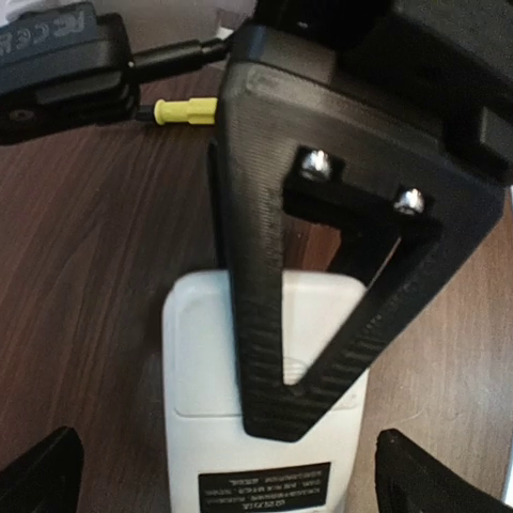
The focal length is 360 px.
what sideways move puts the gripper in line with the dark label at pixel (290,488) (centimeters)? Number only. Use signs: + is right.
1.7
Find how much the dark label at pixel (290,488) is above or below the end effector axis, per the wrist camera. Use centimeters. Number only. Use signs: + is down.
0.4
